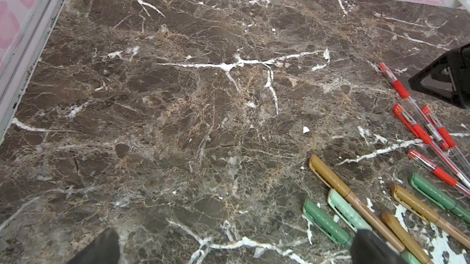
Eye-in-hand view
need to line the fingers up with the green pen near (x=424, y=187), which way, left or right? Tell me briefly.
The answer is right.
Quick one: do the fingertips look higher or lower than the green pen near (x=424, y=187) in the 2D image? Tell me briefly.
In the 2D image, the fingertips appear lower than the green pen near (x=424, y=187).
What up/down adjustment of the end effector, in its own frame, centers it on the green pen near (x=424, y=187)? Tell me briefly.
You'd move 146 millimetres down.
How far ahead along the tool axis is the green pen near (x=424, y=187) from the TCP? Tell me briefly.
It's 173 millimetres.
